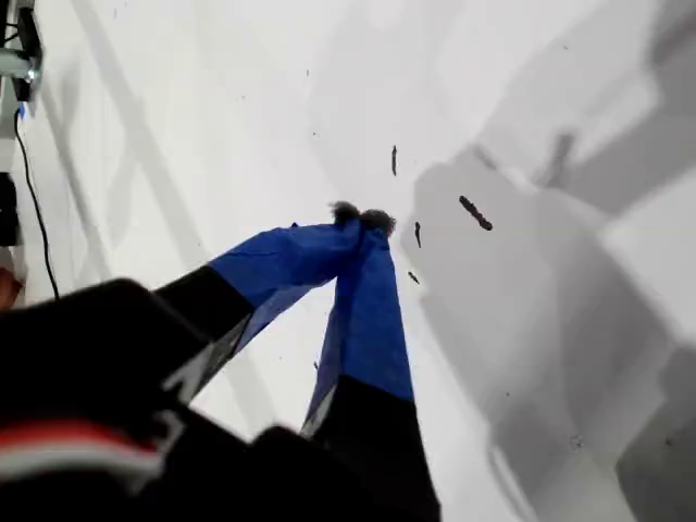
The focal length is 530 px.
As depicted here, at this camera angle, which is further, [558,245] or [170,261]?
[170,261]

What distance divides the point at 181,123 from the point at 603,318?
25.2cm

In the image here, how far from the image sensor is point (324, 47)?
0.225 m

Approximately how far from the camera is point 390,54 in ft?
0.658

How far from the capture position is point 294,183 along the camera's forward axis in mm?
248

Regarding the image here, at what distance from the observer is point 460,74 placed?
0.181 metres

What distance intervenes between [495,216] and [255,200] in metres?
0.135

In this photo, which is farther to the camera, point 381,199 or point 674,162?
point 381,199

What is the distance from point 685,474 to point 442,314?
0.085 meters

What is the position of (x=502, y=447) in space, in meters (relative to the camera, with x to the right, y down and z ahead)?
(0.055, 0.065, 0.185)

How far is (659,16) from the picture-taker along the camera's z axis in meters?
0.137

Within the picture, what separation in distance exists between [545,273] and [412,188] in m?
0.058

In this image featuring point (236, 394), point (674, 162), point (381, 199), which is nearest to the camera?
point (674, 162)

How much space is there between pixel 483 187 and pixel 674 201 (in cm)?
5.6

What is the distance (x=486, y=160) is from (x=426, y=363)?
79mm

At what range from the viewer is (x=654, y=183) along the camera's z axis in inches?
5.62

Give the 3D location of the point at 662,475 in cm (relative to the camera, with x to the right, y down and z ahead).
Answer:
(8.8, 6.0, 15.0)

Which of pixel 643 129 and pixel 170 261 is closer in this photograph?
pixel 643 129

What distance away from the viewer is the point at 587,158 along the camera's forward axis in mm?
154

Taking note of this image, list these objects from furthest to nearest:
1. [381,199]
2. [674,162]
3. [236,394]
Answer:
[236,394]
[381,199]
[674,162]

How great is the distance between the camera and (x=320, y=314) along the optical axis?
245mm

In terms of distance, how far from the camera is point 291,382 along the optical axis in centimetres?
26.7

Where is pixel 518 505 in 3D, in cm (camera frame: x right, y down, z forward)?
(5.9, 8.4, 18.4)
